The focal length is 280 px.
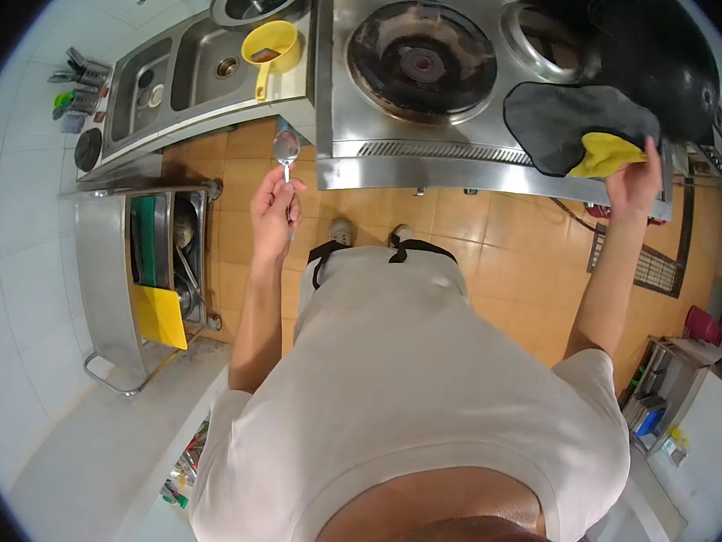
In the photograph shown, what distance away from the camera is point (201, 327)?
53.50 inches

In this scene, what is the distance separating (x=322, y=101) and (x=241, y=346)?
57.5cm

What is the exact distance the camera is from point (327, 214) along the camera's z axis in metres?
1.442

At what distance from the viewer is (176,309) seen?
1056mm

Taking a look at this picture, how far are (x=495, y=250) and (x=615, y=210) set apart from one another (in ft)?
4.207

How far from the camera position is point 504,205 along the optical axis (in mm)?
1375

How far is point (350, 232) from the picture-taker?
56.47 inches

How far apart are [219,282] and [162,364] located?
0.717 metres

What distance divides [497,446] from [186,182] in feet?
6.204

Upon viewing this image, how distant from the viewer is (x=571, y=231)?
1387 mm

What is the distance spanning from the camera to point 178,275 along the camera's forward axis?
4.313ft

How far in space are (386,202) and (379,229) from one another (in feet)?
0.484

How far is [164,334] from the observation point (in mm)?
1051

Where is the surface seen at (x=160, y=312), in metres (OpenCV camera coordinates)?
(-0.950, 0.183, 1.054)

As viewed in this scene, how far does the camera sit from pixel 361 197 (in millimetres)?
1357

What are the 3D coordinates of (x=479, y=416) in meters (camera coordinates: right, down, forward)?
(0.081, 0.099, 0.159)

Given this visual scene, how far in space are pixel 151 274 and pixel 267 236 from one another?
1.080 metres

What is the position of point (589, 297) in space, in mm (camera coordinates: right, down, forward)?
(342, 36, 311)
